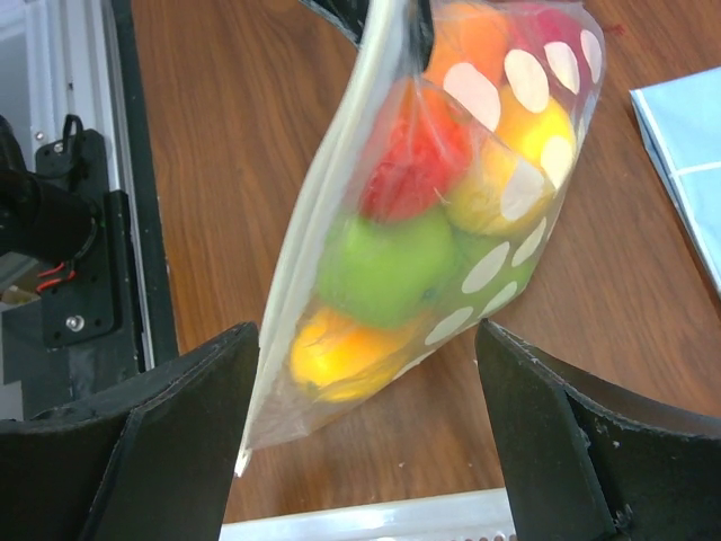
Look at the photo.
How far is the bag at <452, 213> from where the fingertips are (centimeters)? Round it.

5 cm

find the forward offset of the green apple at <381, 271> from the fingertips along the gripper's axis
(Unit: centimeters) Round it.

2 cm

